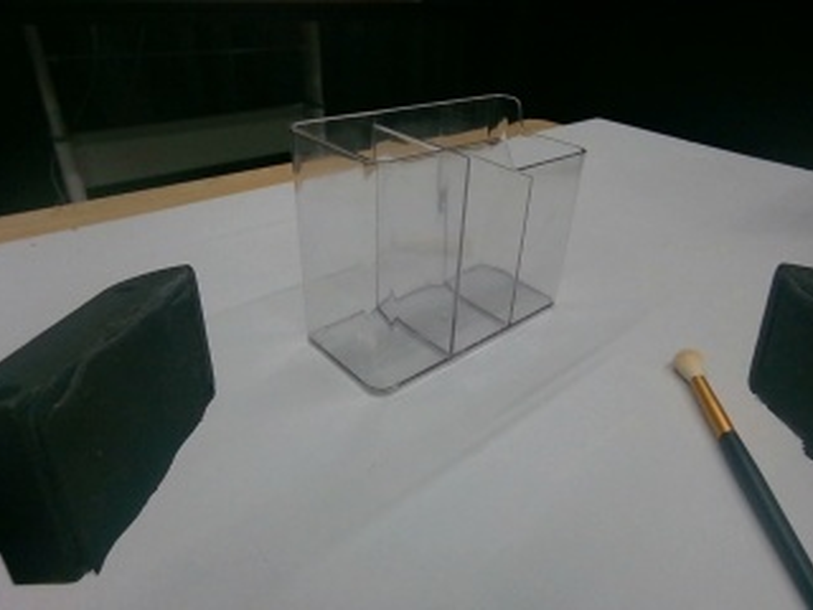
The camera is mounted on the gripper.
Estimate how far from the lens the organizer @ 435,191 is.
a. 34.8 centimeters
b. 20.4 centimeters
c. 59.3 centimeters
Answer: b
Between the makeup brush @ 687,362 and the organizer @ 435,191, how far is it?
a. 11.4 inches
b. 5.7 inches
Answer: b
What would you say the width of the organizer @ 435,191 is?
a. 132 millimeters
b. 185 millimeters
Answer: a
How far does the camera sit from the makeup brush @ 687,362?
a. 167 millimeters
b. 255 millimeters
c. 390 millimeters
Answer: b
